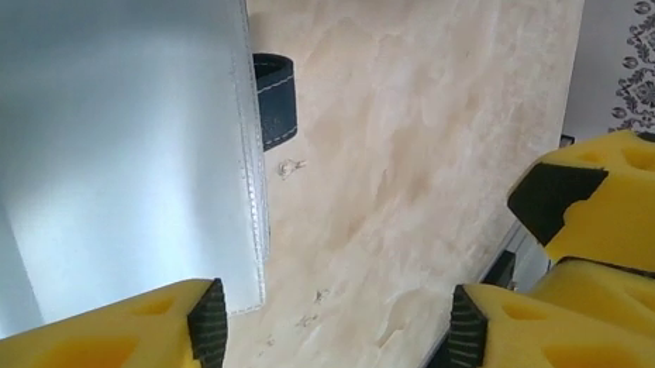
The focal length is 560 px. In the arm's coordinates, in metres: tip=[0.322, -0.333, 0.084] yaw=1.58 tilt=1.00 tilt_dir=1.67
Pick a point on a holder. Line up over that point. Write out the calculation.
Holder: pixel (78, 116)
Going straight down, the gripper lands at: (131, 211)
Error right in the image: about -0.008 m
Error up in the image: about 0.025 m
Image right, in the arm's axes = (cos(yaw), sin(yaw)) = (cos(1.58), sin(1.58)) = (-0.009, 1.000)
Image up, in the arm's axes = (-sin(yaw), cos(yaw)) = (-1.000, -0.009)
Move = error right * image right + error up * image up = -0.008 * (-0.009, 1.000) + 0.025 * (-1.000, -0.009) = (-0.025, -0.008) m
Target = tip + move = (0.322, -0.333) + (-0.025, -0.008) = (0.297, -0.341) m
Distance to move = sqrt((-0.025)^2 + (-0.008)^2) = 0.026 m
Lined up before the move (within 0.02 m)? 0.026 >= 0.02, so no
